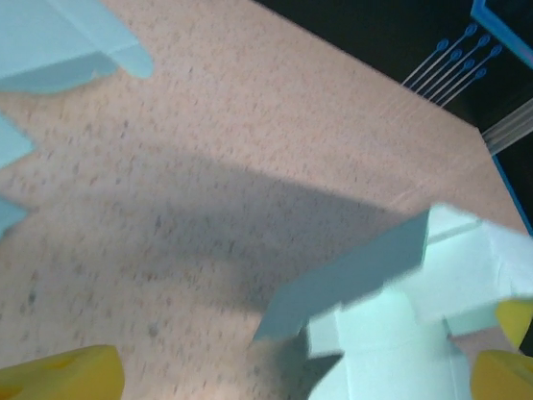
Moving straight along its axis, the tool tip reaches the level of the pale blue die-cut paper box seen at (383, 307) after 14.7 cm.
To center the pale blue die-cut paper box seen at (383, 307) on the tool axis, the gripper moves 6.2 cm to the right and 9.8 cm down.
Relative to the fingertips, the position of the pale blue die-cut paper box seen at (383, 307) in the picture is higher.
